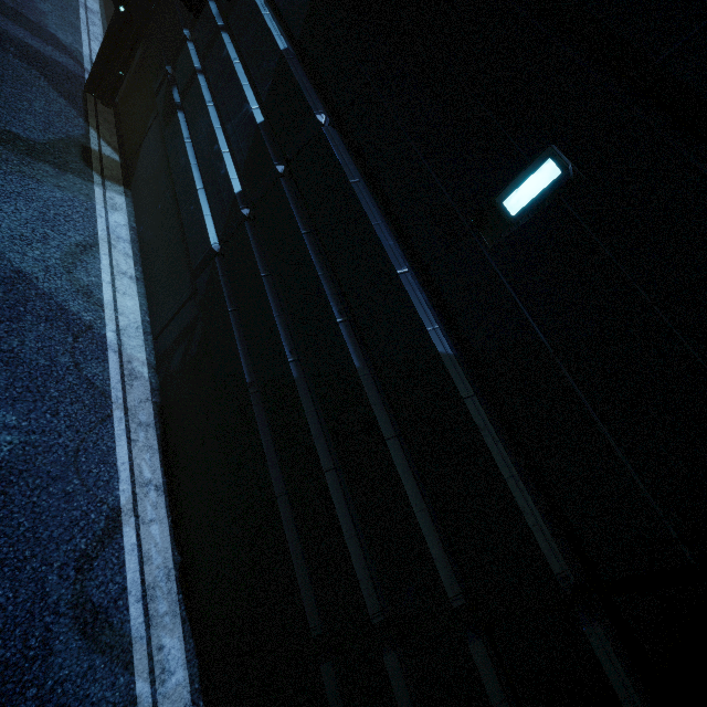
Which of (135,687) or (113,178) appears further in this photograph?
(113,178)

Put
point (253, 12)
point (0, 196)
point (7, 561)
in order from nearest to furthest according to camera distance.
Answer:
point (7, 561) → point (253, 12) → point (0, 196)

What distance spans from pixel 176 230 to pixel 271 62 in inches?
151

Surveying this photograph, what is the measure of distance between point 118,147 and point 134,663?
41.2 ft

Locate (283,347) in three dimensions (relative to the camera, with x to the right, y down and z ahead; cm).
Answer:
(-96, -8, 484)

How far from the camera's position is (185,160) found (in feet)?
24.5

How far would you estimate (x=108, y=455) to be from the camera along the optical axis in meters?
6.16

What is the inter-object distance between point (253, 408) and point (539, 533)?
148 inches

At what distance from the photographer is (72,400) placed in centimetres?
620

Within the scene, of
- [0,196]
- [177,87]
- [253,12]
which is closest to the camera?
[253,12]

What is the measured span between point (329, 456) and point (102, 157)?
36.2 feet

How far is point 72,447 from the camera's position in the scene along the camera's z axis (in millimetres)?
5832

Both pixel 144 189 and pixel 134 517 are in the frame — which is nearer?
pixel 134 517

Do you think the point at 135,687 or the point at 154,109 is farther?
the point at 154,109

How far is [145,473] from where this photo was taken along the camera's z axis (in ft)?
21.1

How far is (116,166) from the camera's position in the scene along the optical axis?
397 inches

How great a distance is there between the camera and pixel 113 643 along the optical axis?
4.98m

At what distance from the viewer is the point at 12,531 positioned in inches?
191

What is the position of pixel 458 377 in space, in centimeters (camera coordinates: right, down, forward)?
(99, 22, 333)

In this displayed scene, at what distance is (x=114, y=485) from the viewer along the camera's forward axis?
5.98m

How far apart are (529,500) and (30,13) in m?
18.1

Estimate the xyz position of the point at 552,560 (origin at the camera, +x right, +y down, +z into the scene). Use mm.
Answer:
(1520, 1579, 2695)

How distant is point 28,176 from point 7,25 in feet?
19.8
